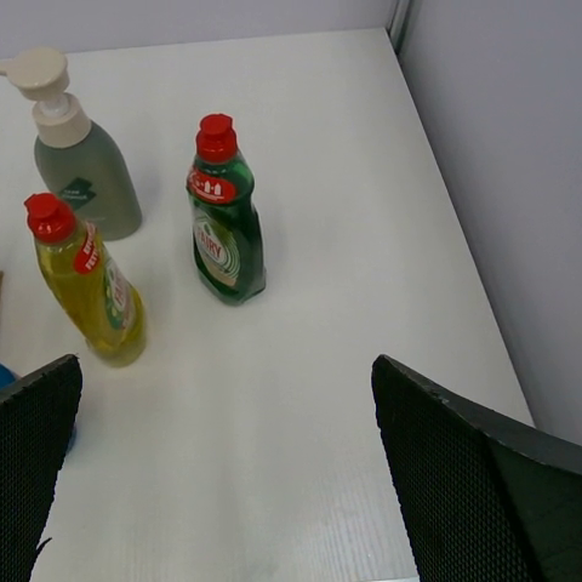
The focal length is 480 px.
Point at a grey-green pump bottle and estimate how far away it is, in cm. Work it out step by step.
Position in the image: (80, 163)
Edge pixels: (24, 52), (118, 238)
Size in pixels = sqrt((118 - 24)^2 + (238 - 52)^2) = 208 px
Real size ≈ 20.5 cm
Depth = focal length * real size / size in pixels = 480 * 20.5 / 208 = 47.3 cm
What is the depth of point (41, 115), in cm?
40.5
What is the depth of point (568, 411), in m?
0.431
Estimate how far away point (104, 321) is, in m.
0.394
